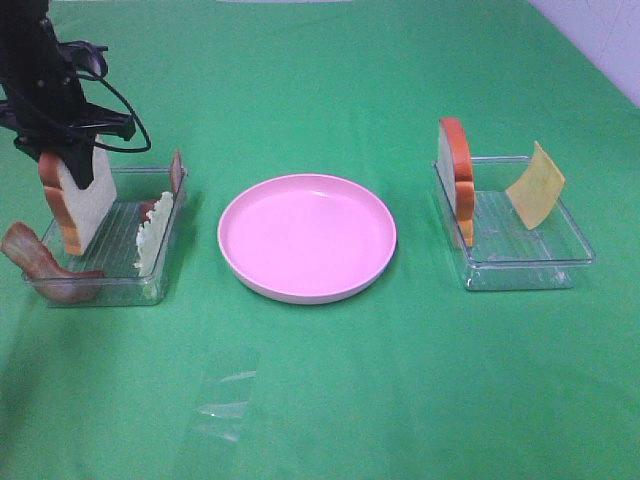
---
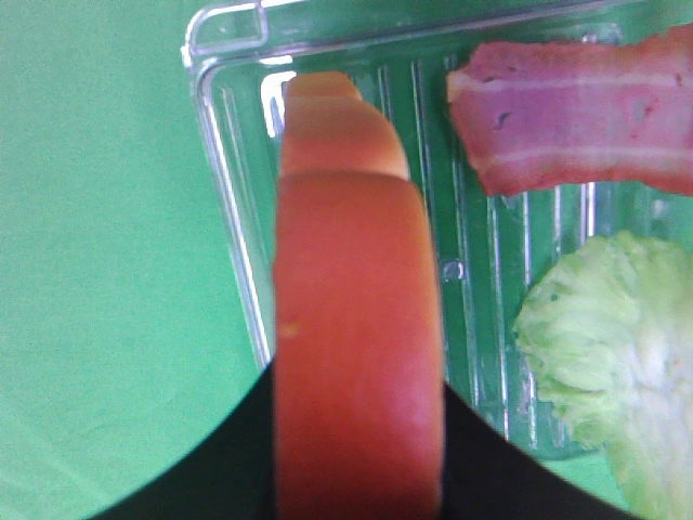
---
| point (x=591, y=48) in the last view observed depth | 170 mm |
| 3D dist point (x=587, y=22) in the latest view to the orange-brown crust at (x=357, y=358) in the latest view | 155 mm |
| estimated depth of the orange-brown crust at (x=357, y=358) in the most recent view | 62 mm |
